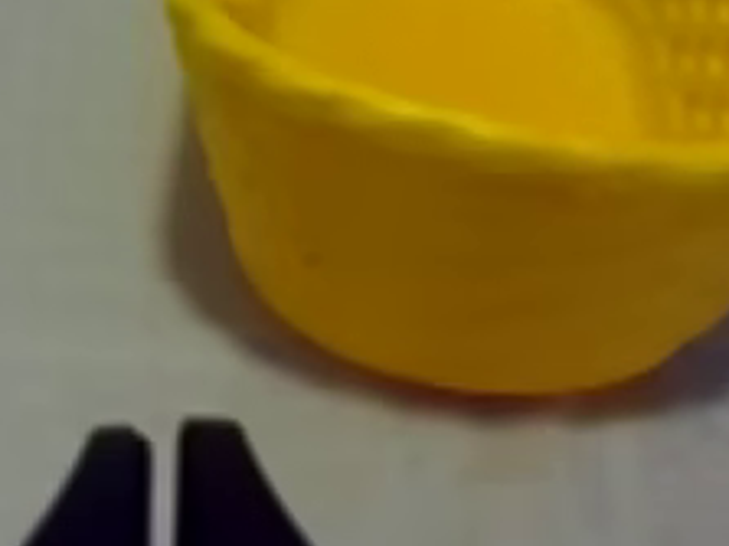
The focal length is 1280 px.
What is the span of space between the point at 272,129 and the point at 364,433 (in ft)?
0.306

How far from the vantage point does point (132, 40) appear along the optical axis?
1.295 feet

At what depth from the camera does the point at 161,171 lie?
361mm

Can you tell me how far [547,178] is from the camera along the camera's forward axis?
0.808 ft

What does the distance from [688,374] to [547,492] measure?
61 mm

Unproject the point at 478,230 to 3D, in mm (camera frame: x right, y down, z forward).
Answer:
(23, -9, 262)

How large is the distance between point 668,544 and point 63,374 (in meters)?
0.158

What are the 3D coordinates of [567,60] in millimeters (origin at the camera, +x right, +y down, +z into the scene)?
(70, -72, 428)

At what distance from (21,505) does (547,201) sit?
0.138 metres

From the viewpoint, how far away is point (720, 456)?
0.331 meters

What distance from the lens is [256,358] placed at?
32.5 centimetres

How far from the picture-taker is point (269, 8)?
40.8 centimetres

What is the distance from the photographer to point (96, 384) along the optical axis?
31.1 cm

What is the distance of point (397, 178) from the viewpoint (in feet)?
0.830

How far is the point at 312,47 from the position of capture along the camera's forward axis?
40.8cm

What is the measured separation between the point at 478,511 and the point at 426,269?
0.067 metres

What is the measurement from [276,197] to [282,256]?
0.024 meters

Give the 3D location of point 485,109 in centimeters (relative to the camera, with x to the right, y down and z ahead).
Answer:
(3.9, -5.2, 40.2)
